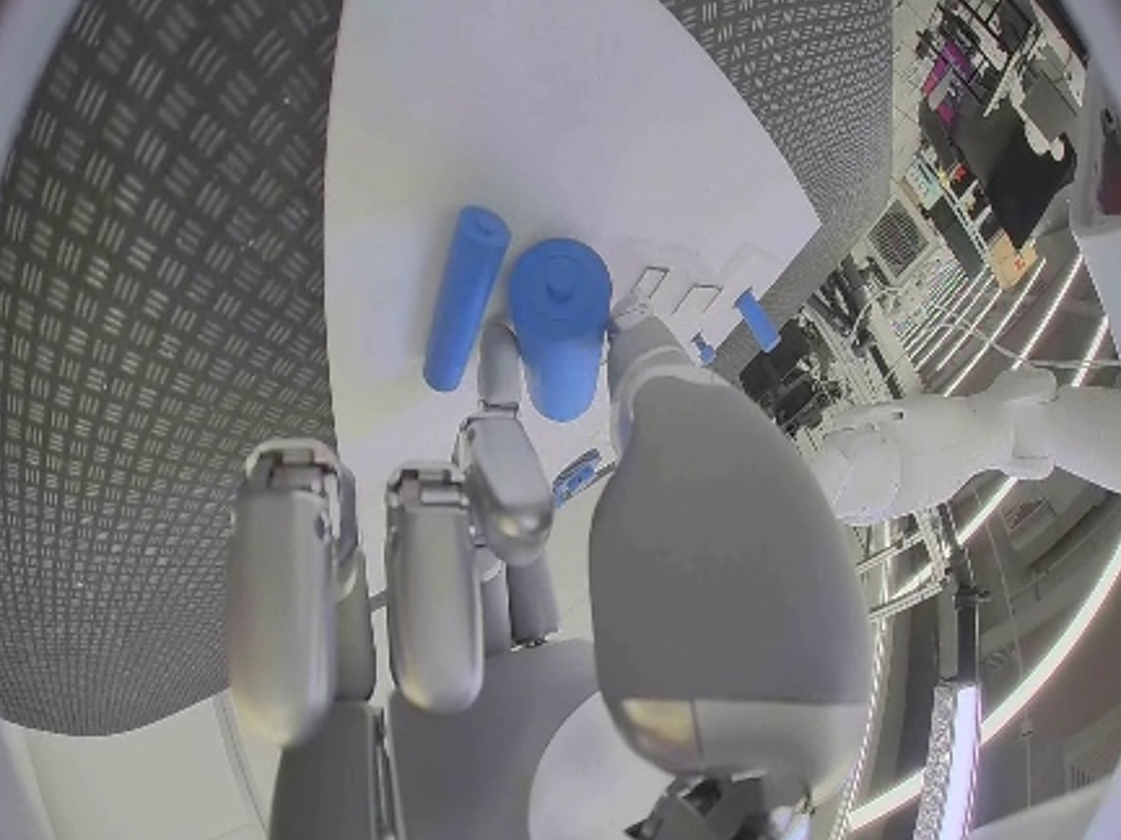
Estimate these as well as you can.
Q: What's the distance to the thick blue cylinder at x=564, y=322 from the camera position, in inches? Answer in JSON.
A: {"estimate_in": 4.4}
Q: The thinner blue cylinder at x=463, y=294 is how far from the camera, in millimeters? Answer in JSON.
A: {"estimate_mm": 96}
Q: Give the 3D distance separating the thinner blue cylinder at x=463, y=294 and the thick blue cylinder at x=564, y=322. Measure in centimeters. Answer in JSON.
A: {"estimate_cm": 3.3}
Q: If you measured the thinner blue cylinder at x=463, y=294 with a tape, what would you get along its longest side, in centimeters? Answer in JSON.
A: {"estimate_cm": 5.4}
